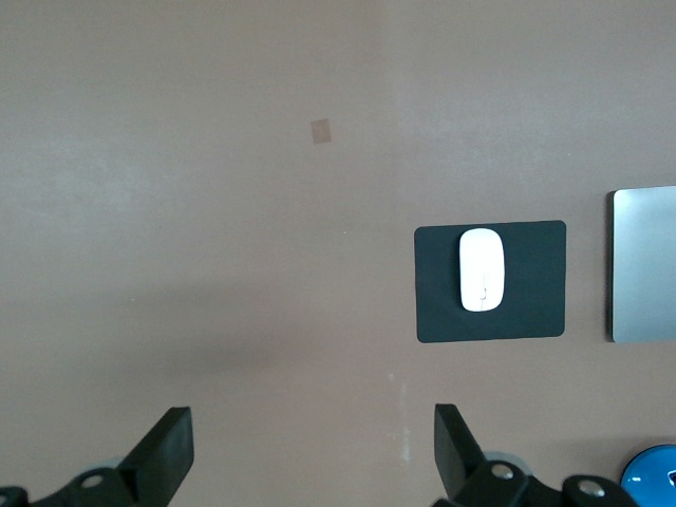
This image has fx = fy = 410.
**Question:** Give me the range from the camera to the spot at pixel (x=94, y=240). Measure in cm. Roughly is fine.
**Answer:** 56 cm

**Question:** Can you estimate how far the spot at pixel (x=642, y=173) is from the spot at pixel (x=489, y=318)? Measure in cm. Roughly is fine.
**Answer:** 28 cm

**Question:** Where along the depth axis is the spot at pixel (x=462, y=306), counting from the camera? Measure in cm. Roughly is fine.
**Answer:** 57 cm

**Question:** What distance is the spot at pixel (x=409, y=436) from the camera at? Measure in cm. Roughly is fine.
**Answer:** 59 cm

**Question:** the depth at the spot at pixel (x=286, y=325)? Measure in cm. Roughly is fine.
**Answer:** 57 cm

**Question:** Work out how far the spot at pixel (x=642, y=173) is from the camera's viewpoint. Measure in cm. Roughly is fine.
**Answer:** 55 cm

